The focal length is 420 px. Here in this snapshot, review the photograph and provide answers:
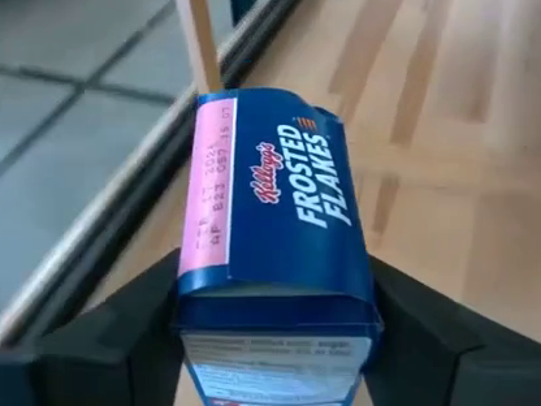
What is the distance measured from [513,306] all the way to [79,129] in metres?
1.809

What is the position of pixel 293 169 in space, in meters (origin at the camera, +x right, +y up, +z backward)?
(0.005, 0.007, -0.094)

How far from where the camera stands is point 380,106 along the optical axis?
321 millimetres

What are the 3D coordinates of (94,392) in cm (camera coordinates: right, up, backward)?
(-1.9, -2.1, -4.5)

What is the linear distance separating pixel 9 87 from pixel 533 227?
2348 mm

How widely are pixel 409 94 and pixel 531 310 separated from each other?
0.176m

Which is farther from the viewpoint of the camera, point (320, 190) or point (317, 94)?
point (317, 94)

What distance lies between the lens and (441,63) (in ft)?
1.144

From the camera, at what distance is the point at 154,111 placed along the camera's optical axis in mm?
1753

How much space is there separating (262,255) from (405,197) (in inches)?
8.02

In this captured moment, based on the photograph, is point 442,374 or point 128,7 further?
point 128,7

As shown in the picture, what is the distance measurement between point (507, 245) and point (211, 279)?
212 mm

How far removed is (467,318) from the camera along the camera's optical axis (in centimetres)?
7.3

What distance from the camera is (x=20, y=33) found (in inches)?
92.32

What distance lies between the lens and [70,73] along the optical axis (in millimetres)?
2009

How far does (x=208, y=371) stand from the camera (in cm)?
9.0

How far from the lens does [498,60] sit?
0.344m

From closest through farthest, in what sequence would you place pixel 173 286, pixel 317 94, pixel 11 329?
pixel 173 286 < pixel 11 329 < pixel 317 94

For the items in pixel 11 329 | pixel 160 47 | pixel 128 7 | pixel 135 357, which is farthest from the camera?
pixel 128 7

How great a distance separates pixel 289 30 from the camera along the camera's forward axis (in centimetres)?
40.2

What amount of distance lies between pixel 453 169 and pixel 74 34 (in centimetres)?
251.1

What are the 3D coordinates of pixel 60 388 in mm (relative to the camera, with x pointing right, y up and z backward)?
(-19, -17, -37)

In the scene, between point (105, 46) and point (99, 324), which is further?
point (105, 46)
